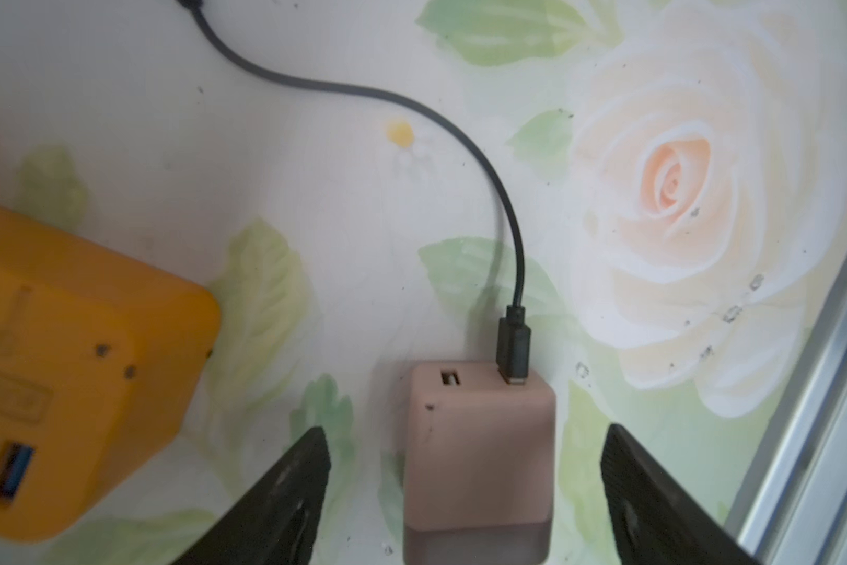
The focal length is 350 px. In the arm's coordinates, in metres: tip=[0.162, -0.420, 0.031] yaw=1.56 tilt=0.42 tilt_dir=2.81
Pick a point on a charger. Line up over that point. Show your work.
Charger: at (479, 488)
Going straight down, the gripper lands at: (469, 448)
Error right in the image ~ 0.001 m
Error up in the image ~ -0.006 m
Image right, in the arm's axes = (cos(yaw), sin(yaw)) = (cos(1.56), sin(1.56)) = (0.011, 1.000)
Image up, in the arm's axes = (-sin(yaw), cos(yaw)) = (-1.000, 0.011)
Move = error right * image right + error up * image up = 0.001 * (0.011, 1.000) + (-0.006) * (-1.000, 0.011) = (0.006, 0.001) m
New position = tip + move = (0.162, -0.420) + (0.006, 0.001) = (0.168, -0.419) m
Distance to move = sqrt(0.006**2 + 0.001**2) = 0.006 m
Already lined up (within 0.02 m)? 0.006 < 0.02, so yes
